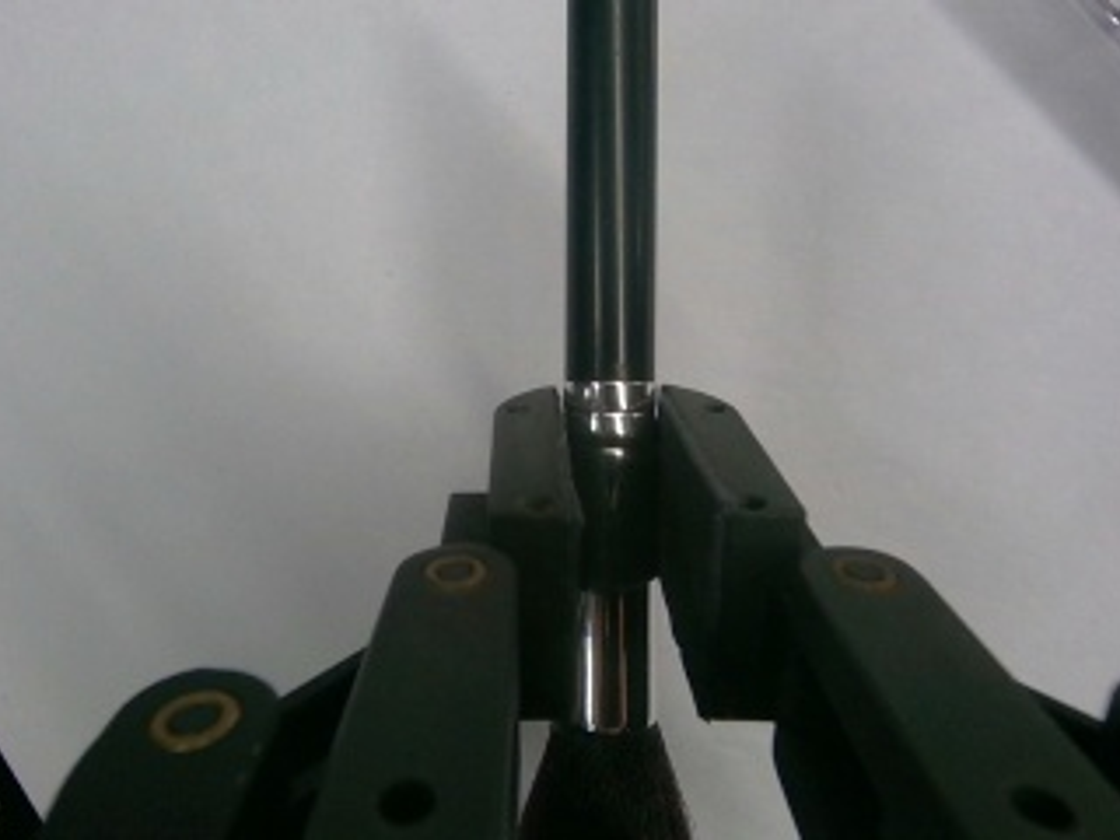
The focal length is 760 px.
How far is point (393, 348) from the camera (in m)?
0.16
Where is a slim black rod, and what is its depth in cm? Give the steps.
Position in the image: (624, 145)
Opposite edges: (568, 190), (652, 190)
Size in the image = 652 - 568 = 84 px
Actual size ~ 1.0 cm
Depth = focal length * actual size / size in the image = 760 * 1.0 / 84 = 9.0 cm
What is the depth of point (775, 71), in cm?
16.7
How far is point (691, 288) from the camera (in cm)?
16.2
